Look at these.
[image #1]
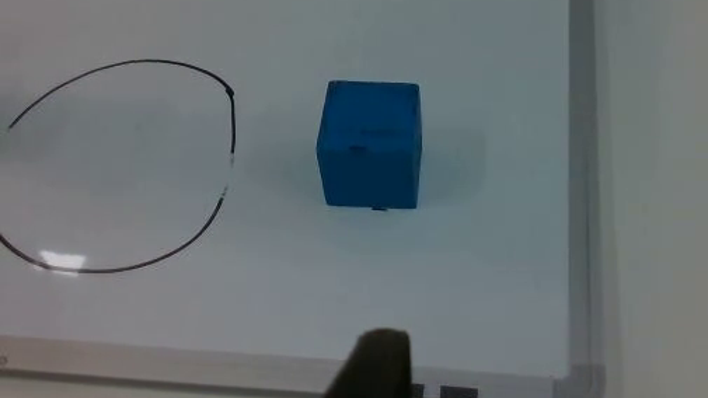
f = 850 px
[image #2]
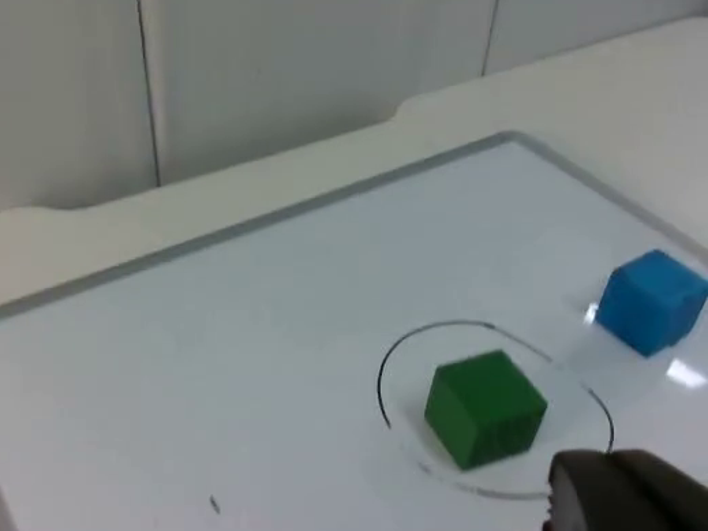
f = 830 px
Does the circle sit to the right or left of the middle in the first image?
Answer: left
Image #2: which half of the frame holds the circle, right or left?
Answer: right
